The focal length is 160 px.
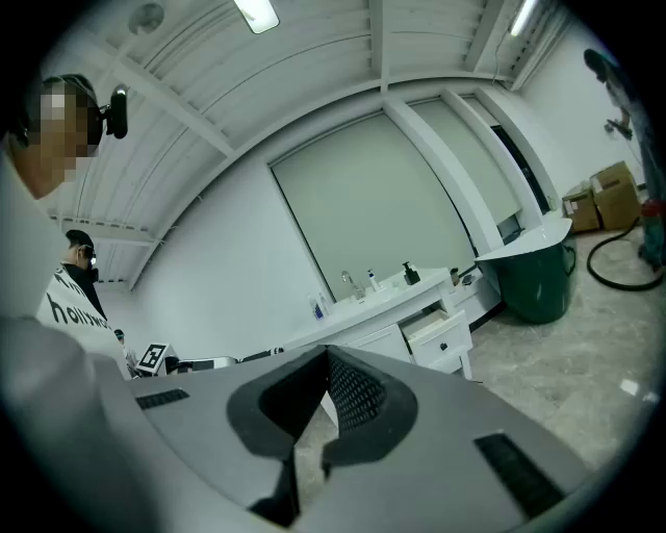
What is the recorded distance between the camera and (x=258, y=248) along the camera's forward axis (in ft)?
4.67

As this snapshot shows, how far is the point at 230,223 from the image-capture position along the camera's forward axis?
58.57 inches

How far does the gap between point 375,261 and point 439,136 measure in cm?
167.3

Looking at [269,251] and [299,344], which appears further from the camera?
[269,251]

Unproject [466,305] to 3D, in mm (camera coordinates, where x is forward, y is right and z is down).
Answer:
(1134, 1212, 335)

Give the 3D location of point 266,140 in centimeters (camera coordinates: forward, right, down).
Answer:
(144.6, -74.7, -148.5)

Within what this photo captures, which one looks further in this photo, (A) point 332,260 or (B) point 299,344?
(A) point 332,260

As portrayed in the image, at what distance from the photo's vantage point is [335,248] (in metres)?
1.49

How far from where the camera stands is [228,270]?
4.853ft

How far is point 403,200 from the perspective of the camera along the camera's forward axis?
4.621 feet

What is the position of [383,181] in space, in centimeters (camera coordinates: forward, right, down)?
(143.1, 52.6, -87.7)

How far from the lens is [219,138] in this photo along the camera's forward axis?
1.06 metres

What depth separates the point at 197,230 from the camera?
157.8 centimetres

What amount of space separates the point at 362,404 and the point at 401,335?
2.828 ft

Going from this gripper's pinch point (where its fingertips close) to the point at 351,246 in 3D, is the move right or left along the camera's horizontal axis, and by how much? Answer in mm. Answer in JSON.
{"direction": "right", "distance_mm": 194}

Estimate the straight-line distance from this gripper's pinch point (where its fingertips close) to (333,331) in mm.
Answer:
742

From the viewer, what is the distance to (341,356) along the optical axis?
8.5 cm

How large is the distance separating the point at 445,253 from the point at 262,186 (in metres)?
1.97

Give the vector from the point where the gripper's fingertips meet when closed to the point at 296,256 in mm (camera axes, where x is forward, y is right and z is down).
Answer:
(1254, -305, -155)

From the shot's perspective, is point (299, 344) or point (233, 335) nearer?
point (299, 344)

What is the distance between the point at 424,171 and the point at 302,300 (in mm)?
1806

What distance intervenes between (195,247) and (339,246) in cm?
176.8

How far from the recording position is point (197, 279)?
1.56 meters

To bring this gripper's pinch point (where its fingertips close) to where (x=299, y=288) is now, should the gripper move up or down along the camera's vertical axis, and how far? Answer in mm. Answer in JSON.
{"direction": "down", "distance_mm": 129}

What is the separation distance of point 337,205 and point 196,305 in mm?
2048
